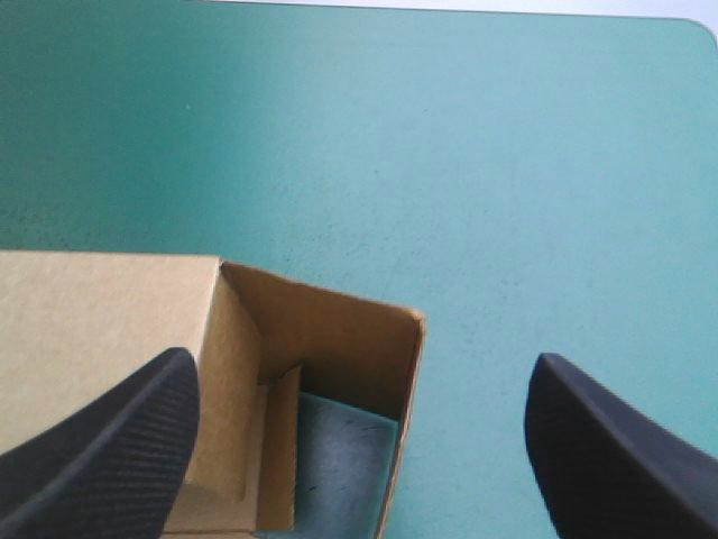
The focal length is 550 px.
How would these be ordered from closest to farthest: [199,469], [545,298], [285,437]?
[199,469], [285,437], [545,298]

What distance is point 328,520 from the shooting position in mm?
383

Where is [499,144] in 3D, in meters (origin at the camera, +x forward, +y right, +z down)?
(0.529, 0.135, -0.094)

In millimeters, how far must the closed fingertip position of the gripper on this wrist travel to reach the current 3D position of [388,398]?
261

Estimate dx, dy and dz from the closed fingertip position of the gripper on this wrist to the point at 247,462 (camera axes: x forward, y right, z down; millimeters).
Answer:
(264, -78, 119)

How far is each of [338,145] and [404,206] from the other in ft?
0.294

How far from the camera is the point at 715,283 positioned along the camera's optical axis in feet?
1.534

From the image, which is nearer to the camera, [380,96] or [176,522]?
[176,522]

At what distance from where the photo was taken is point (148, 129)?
529mm

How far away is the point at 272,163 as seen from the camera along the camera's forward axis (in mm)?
514

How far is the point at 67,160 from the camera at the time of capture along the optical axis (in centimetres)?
51.2

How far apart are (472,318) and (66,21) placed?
520mm

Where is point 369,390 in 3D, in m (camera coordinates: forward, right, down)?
(0.372, 0.008, 0.098)

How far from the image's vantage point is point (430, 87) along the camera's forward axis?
1.837ft

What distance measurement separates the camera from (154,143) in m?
0.523

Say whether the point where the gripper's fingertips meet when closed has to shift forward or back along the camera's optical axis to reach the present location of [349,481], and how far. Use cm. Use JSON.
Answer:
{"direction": "forward", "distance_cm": 27.2}

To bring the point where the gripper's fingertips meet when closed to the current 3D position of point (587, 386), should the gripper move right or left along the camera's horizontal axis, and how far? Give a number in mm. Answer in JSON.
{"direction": "right", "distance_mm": 41}

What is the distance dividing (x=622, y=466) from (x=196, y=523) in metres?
0.359

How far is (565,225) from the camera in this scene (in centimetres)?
49.1

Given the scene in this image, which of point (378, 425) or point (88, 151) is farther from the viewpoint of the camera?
point (88, 151)

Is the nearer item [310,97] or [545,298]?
[545,298]

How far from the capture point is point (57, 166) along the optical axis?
50.9 cm

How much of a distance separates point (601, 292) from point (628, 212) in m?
0.086

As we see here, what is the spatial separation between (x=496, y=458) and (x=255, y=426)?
0.576 feet

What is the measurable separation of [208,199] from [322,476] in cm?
25.2

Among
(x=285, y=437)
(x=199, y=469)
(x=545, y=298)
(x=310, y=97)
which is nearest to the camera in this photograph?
(x=199, y=469)

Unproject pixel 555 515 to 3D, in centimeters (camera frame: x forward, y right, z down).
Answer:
(10.8, 3.8, 5.2)
